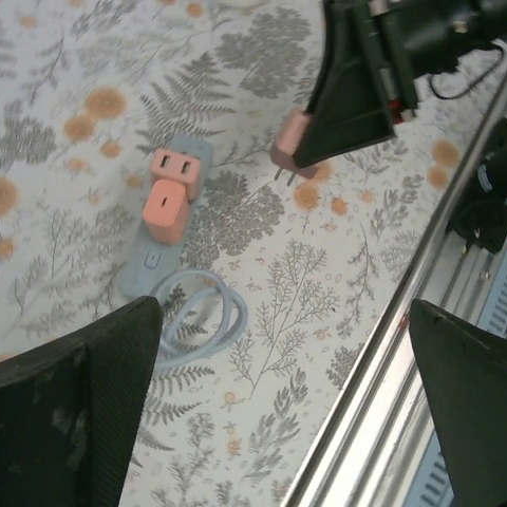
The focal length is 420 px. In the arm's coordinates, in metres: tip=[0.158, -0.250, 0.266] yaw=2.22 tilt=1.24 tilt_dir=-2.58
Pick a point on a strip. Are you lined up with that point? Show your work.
Strip: pixel (149, 266)
Going straight down, the gripper lands at: (226, 369)
Gap right in the picture ≈ -0.075 m
Gap up in the picture ≈ 0.085 m
Picture right, in the arm's axes = (cos(yaw), sin(yaw)) = (cos(2.22), sin(2.22)) = (-0.605, 0.797)
Picture up, in the arm's axes = (-sin(yaw), cos(yaw)) = (-0.797, -0.605)
Move = gap right × picture right + gap up × picture up = -0.075 × (-0.605, 0.797) + 0.085 × (-0.797, -0.605) = (-0.022, -0.111) m
Goal = tip + move = (0.158, -0.250) + (-0.022, -0.111) = (0.136, -0.361) m
Length of the move = √((-0.022)² + (-0.111)²) = 0.113 m
Lined up (within 0.02 m)? 0.113 ≥ 0.02, so no
